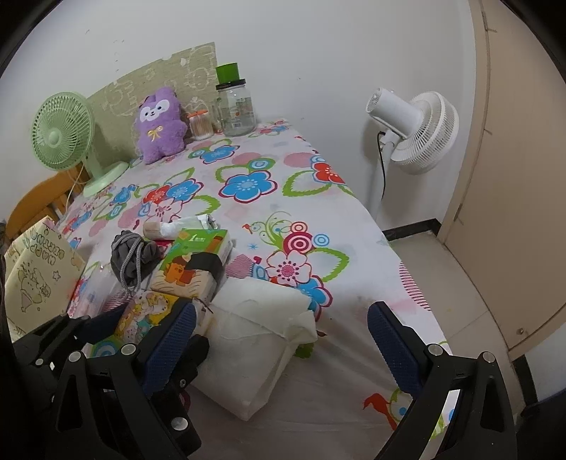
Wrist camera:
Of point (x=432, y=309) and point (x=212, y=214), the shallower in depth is point (x=212, y=214).
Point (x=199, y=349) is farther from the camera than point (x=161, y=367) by 43 mm.
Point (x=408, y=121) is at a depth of 463 mm.
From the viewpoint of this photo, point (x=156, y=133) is 431 mm away.
